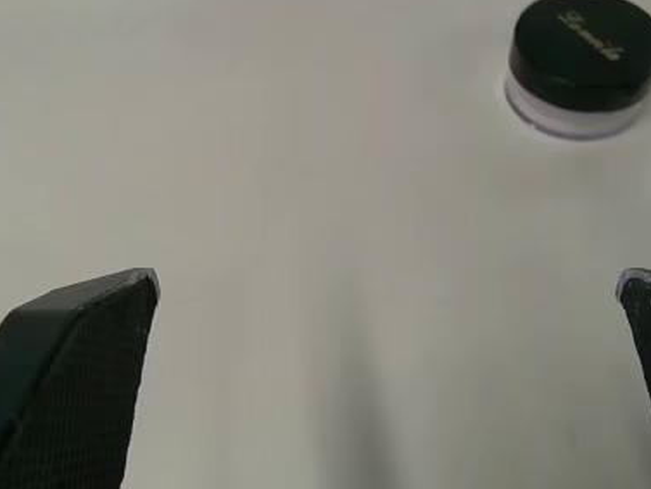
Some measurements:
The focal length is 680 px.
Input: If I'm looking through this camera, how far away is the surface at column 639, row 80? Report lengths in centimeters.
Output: roughly 21.9cm
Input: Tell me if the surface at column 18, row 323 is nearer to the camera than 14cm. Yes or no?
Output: yes
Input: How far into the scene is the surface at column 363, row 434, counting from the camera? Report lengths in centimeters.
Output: roughly 18.7cm
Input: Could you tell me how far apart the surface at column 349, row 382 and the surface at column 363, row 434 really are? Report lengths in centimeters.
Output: roughly 1.5cm
